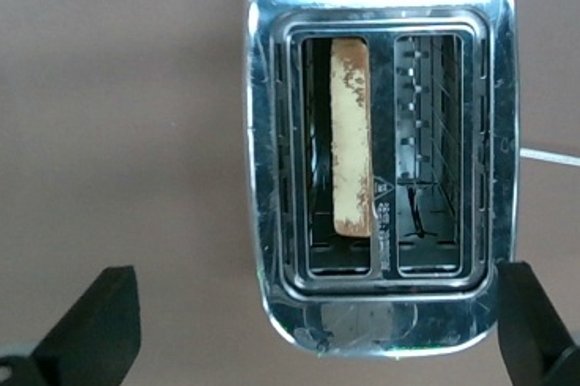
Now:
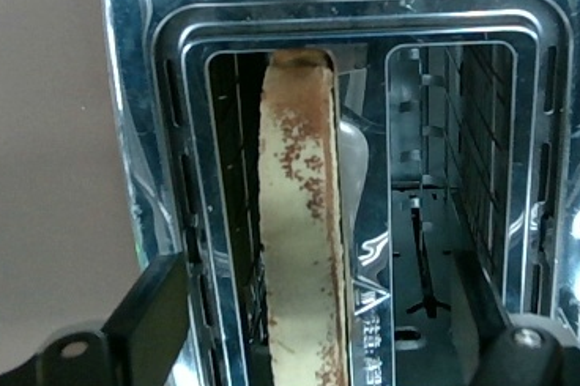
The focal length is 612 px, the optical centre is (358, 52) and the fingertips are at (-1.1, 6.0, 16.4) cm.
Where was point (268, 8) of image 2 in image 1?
[335, 12]
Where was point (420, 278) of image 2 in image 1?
[414, 225]
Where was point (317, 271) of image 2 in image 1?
[360, 133]
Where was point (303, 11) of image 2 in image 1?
[352, 16]
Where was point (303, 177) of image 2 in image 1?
[354, 87]
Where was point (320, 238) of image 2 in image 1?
[362, 116]
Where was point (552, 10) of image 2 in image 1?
[480, 17]
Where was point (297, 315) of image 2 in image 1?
[349, 157]
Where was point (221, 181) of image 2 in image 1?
[302, 114]
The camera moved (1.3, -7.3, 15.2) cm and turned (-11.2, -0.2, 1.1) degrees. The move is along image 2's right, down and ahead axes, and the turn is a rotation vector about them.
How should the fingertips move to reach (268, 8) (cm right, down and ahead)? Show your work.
Match in image 1: (335, 12)
Lens distortion: small
With the camera's turn undone = (335, 12) rotated by (11.2, 0.2, -1.1) degrees = (334, -111)
Parallax in y = -111 - 8 = -119 px
Pixels from centre = -111 - 52 = -163 px
Depth = (focal length · move down - pixels from centre · move ahead) / parallax = (612 · (-7.3) - (-163) · 15.2) / (-119) = (-4467.6 - (-2477.6)) / (-119) = -1990 / (-119) = 16.7 cm
Right of the camera = (x - centre x) · depth / focal length = (268 - 358) · 16.7 / 612 = -2.5 cm
Down from the camera = (y - centre y) · depth / focal length = (8 - 52) · 16.7 / 612 = -1.2 cm
From the fingertips = (right, down, depth) - fingertips = (-2.5, -1.2, 16.7) - (-1.1, 6.0, 16.4) = (-1.4, -7.2, 0.3) cm
Would the fingertips close on that exact spot? no
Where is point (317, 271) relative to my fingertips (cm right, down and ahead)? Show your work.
Match in image 1: (360, 133)
Lens distortion: small
With the camera's turn undone = (360, 133) rotated by (11.2, 0.2, -1.1) degrees = (363, 13)
Parallax in y = 13 - 271 = -258 px
Pixels from centre = 13 - 52 = -39 px
Depth = (focal length · move down - pixels from centre · move ahead) / parallax = (612 · (-7.3) - (-39) · 15.2) / (-258) = (-4467.6 - (-592.8)) / (-258) = -3874.8 / (-258) = 15.0 cm
Right of the camera = (x - centre x) · depth / focal length = (317 - 358) · 15.0 / 612 = -1.0 cm
Down from the camera = (y - centre y) · depth / focal length = (271 - 52) · 15.0 / 612 = 5.4 cm
From the fingertips = (right, down, depth) - fingertips = (-1.0, 5.4, 15.0) - (-1.1, 6.0, 16.4) = (0.1, -0.6, -1.4) cm
Would the fingertips close on that exact spot? yes
